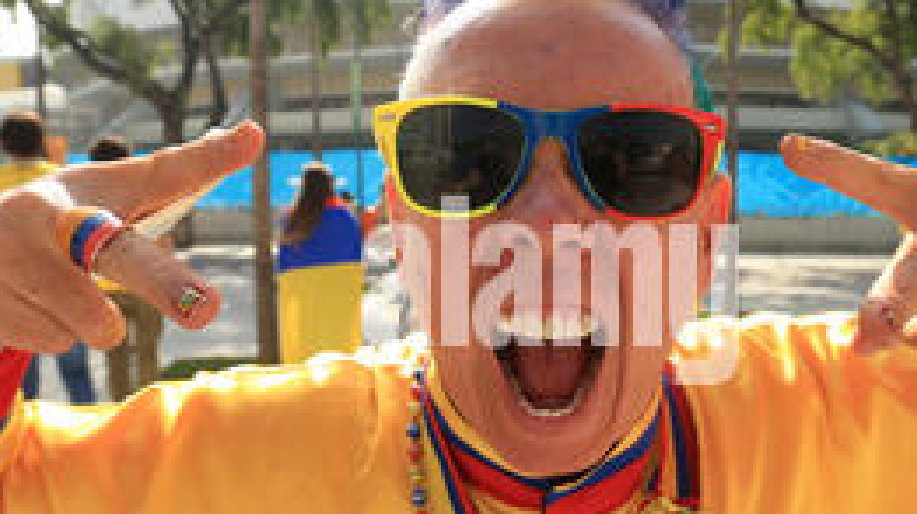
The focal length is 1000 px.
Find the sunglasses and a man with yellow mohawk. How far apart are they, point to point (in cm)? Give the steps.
Sunglasses: pixel (512, 138), depth ≈ 44.7 cm
Man with yellow mohawk: pixel (498, 438), depth ≈ 46.7 cm
Difference across the image ≈ 13.7 cm
Depth difference = 46.7 − 44.7 = 2.0 cm
Straight-line distance = √(difference across the image² + depth difference²) = √(13.7² + 2.0²) = 13.8 cm
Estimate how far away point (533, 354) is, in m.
0.50
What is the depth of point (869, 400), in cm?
51.4
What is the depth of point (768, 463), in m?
0.51
